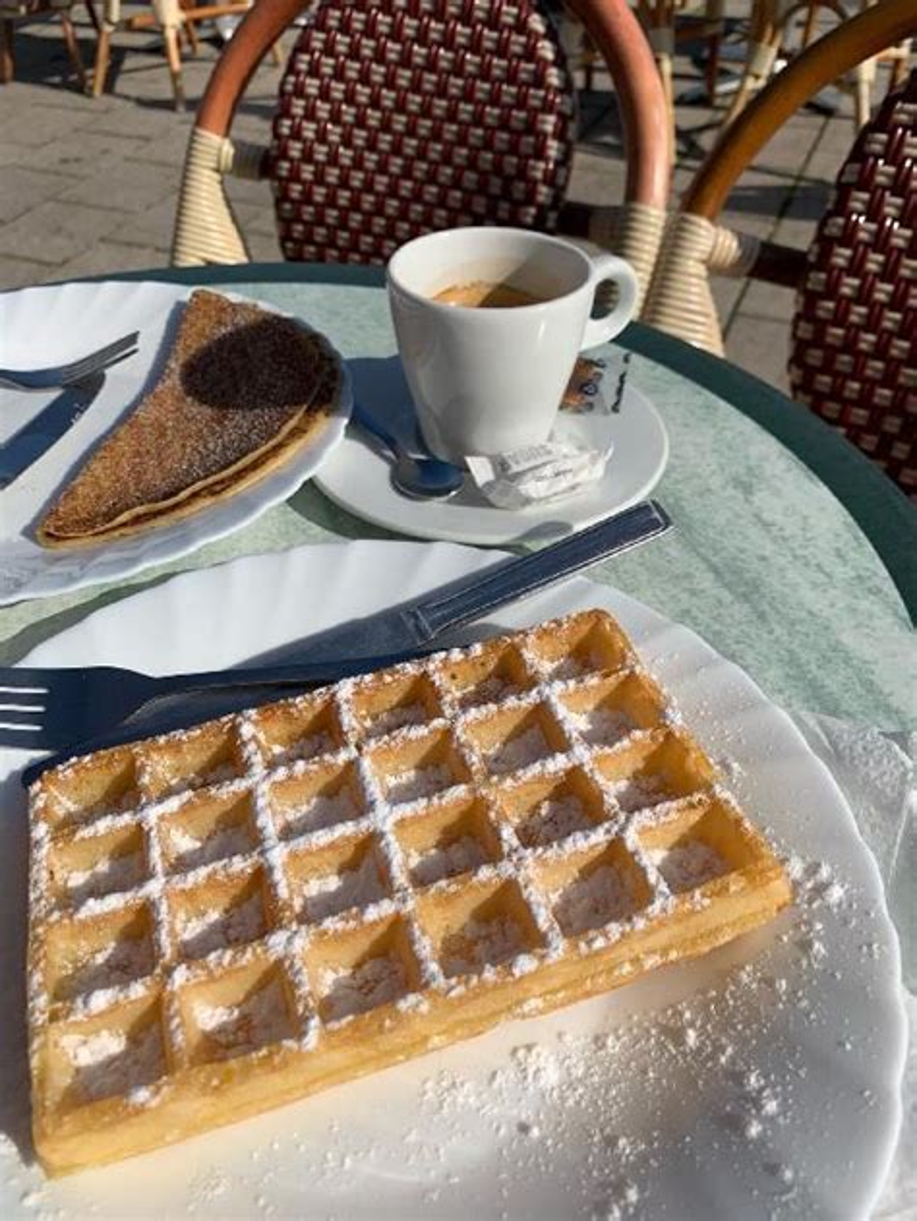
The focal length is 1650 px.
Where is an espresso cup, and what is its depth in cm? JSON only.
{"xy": [498, 345], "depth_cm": 53.3}
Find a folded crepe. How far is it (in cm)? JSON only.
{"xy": [202, 422], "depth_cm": 56.7}
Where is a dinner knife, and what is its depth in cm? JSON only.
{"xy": [387, 629], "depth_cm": 49.3}
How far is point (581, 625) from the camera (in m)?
0.48
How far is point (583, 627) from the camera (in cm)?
48.5
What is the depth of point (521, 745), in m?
0.47
